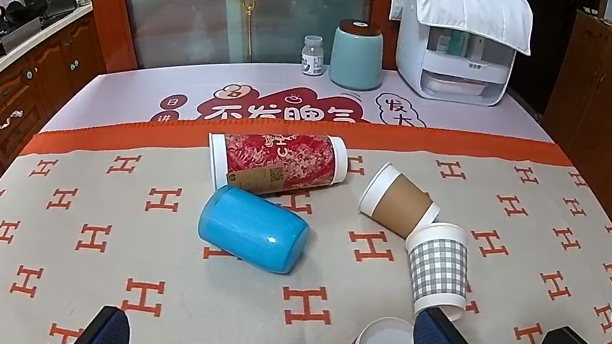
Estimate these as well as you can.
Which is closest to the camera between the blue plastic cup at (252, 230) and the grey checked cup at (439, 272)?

The grey checked cup.

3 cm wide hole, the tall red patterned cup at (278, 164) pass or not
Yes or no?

No.

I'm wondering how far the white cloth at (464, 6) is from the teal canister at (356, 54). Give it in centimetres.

25.3 cm.

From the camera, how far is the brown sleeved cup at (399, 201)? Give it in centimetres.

36.8 cm.

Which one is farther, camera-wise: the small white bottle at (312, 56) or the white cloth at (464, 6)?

The small white bottle.

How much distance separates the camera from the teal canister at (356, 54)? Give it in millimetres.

617 mm.

